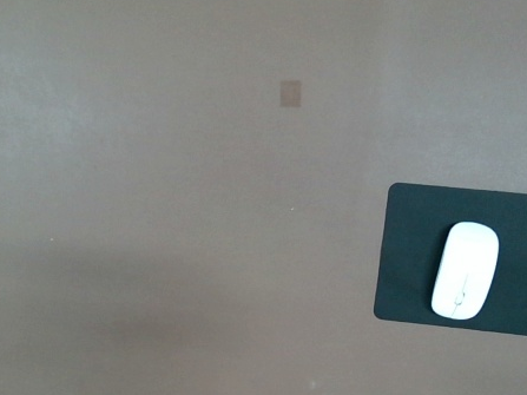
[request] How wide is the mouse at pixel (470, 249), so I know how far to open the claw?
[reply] 0.060 meters.
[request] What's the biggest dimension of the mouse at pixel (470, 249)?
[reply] 0.110 meters.
